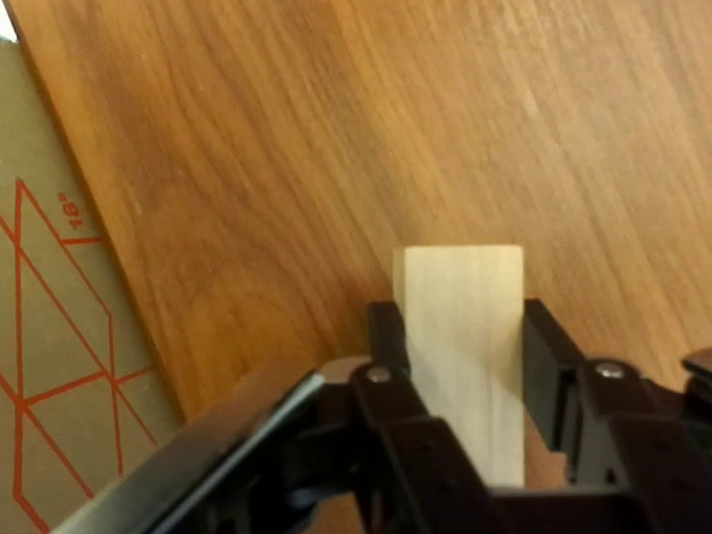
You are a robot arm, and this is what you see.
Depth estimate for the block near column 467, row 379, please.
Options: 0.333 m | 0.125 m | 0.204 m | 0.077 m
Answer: 0.125 m
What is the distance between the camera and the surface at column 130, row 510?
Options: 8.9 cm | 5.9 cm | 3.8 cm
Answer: 8.9 cm
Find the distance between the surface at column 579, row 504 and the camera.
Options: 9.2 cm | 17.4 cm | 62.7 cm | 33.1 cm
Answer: 9.2 cm
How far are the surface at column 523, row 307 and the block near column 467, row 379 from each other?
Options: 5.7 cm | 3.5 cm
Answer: 3.5 cm
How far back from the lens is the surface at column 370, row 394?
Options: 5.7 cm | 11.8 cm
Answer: 11.8 cm
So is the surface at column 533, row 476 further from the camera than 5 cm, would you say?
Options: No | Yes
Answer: Yes
